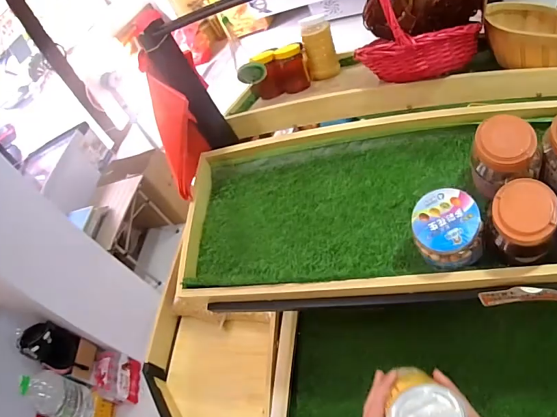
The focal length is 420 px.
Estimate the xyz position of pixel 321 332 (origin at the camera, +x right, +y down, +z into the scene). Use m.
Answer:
(0.107, 0.323, 1.066)

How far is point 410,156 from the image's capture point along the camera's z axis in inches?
29.86

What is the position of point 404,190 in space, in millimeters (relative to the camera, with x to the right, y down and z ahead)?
(224, -34, 731)

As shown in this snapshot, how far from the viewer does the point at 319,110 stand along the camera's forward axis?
89.9cm

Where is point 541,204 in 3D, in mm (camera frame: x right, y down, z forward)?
(353, -12, 492)

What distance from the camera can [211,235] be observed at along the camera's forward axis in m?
0.885

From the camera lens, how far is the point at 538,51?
0.675 meters

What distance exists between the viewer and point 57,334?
189.5 cm

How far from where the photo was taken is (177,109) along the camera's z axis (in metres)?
0.802

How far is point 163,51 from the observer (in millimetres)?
788

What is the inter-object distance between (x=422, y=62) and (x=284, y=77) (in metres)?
0.430

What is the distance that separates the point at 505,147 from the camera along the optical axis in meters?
0.556

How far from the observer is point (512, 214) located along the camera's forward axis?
1.660ft
